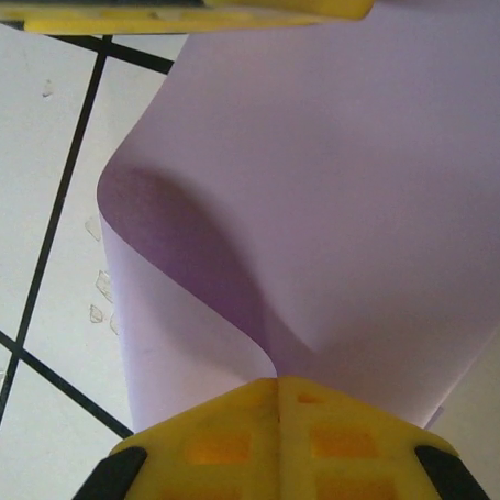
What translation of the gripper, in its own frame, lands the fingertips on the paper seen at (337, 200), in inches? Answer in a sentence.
Relative to the jaws and in their own frame, the paper seen at (337, 200) is 0.5 inches to the right, 1.4 inches up and 0.9 inches forward.
